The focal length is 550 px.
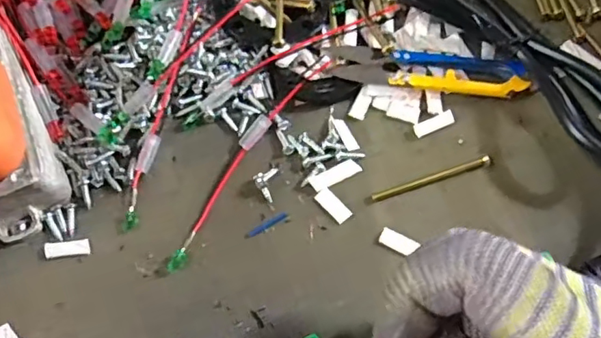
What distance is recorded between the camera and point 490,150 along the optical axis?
0.263 metres

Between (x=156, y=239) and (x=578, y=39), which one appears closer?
(x=156, y=239)

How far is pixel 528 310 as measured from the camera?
146 millimetres

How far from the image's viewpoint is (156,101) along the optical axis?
0.270 meters

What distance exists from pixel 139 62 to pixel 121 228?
0.085 metres

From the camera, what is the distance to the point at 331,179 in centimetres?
25.7

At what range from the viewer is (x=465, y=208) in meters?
0.250

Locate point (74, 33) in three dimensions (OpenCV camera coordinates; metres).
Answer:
(-0.109, -0.065, 0.262)

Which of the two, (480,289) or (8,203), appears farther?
(8,203)

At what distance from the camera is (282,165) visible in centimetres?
26.3

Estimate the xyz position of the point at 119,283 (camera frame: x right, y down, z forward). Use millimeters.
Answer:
(-80, 51, 242)

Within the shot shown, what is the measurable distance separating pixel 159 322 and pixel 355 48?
160mm

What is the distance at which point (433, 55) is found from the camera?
275mm

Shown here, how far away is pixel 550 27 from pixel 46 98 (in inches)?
9.98

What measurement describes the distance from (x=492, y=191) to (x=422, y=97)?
0.057m

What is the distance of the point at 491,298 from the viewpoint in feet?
0.491

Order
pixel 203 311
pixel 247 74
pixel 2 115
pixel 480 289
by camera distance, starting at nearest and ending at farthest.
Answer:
pixel 480 289 → pixel 2 115 → pixel 203 311 → pixel 247 74

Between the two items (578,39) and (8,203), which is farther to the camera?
(578,39)

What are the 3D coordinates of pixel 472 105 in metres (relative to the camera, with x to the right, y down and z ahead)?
(0.084, -0.031, 0.269)

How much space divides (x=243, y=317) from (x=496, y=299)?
121mm

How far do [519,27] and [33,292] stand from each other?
0.257m

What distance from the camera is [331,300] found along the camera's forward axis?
23.9 centimetres

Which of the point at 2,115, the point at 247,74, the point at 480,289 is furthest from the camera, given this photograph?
the point at 247,74
